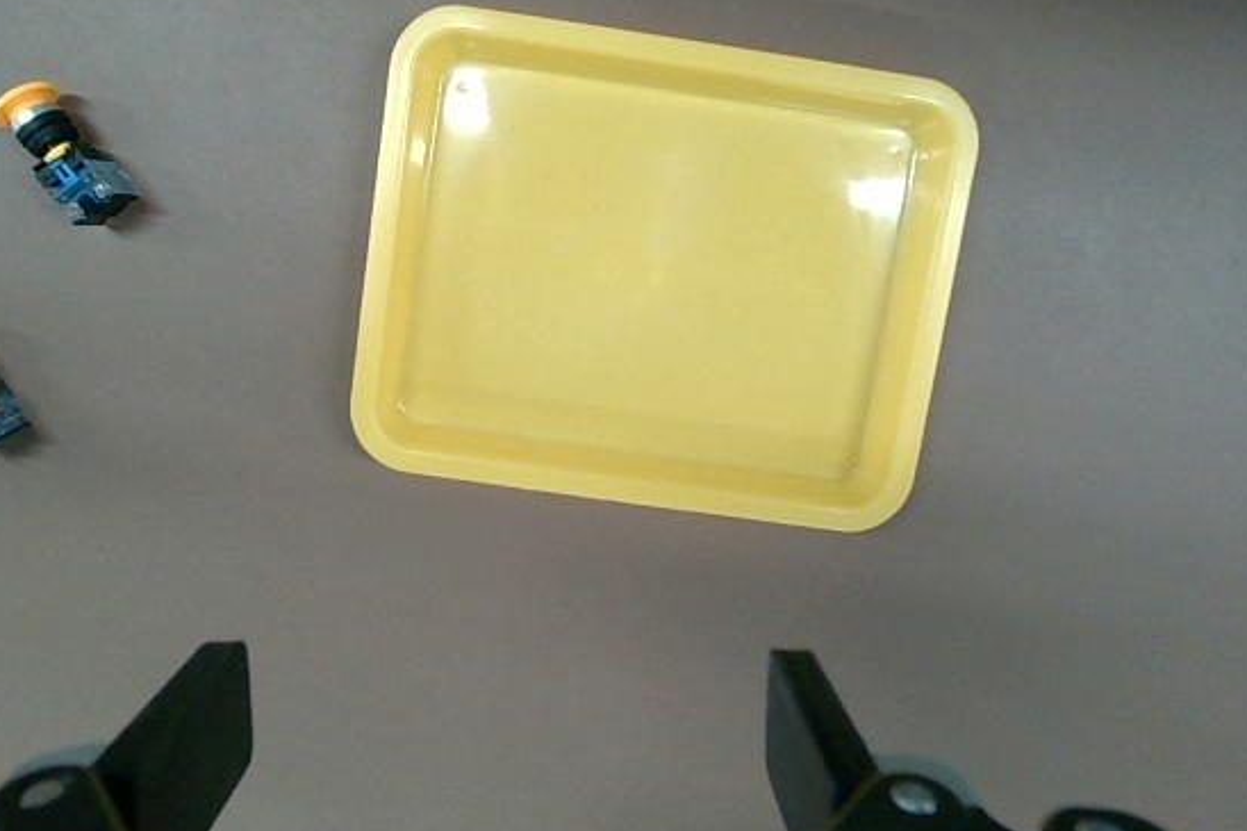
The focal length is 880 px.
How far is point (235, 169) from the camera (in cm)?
52.2
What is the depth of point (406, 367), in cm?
53.4
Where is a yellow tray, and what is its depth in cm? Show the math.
Position in the image: (663, 258)
Opposite edges: (372, 230), (944, 310)
Apparent size = √((944 − 372)² + (310 − 230)²) = 578 px
Physical size ≈ 33.6 cm
Distance from the camera = focal length × physical size / apparent size = 880 × 33.6 / 578 = 51.2 cm
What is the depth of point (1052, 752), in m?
0.570
